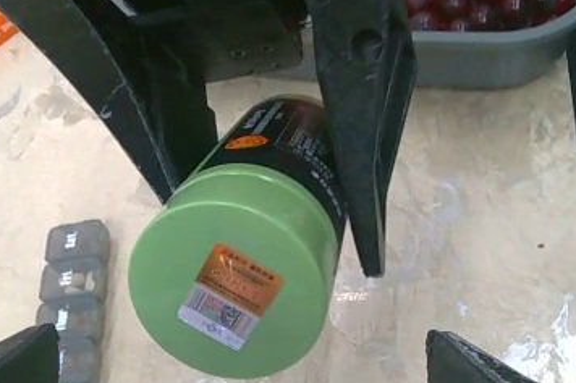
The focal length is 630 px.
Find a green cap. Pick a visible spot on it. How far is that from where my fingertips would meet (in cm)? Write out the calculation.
Where the fingertips would meet: pixel (240, 350), depth ≈ 14.8 cm
Green cap: pixel (230, 269), depth ≈ 14.9 cm
Forward = object depth - fingertip depth = 14.9 - 14.8 = 0.1 cm
Right of the fingertips ≈ -0.2 cm
Down from the fingertips ≈ -1.9 cm
Distance = √(forward² + right² + down²) = √(0.1² + (-0.2)² + (-1.9)²) = 1.9 cm
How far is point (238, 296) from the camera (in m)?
0.15
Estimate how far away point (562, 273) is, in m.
0.35
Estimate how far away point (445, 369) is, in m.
0.13
